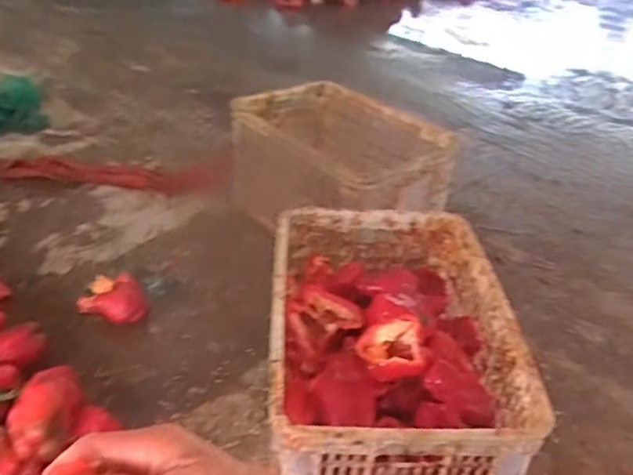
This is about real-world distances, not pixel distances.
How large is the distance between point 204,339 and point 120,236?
490mm

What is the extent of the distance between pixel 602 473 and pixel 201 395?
2.454 feet

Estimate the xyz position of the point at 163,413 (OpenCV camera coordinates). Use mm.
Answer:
(-289, 331, 1068)

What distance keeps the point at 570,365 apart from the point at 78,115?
183.2cm

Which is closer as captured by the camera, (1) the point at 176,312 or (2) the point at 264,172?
(1) the point at 176,312

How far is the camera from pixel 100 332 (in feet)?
4.01

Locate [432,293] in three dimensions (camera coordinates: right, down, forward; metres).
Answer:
(0.231, 0.112, 1.133)

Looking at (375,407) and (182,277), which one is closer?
(375,407)

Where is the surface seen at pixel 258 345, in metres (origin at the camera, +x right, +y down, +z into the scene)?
(-0.119, 0.222, 1.170)

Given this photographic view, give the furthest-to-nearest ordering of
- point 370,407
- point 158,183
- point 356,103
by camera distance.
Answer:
point 158,183 → point 356,103 → point 370,407

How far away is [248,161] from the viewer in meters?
1.52

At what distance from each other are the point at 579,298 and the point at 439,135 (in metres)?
0.54

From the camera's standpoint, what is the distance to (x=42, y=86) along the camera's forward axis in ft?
7.27

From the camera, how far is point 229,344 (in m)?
1.18

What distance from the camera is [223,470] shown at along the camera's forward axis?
31.5 centimetres

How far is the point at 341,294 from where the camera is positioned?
1009 millimetres

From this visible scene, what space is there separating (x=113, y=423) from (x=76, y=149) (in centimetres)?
114.4

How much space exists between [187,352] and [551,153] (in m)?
1.76

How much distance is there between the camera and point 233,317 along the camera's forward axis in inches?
49.14

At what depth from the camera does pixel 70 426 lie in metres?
0.92

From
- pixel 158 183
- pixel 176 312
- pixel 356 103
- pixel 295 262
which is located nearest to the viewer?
pixel 295 262

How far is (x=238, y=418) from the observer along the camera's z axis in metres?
1.04

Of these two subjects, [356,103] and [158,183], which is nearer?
[356,103]
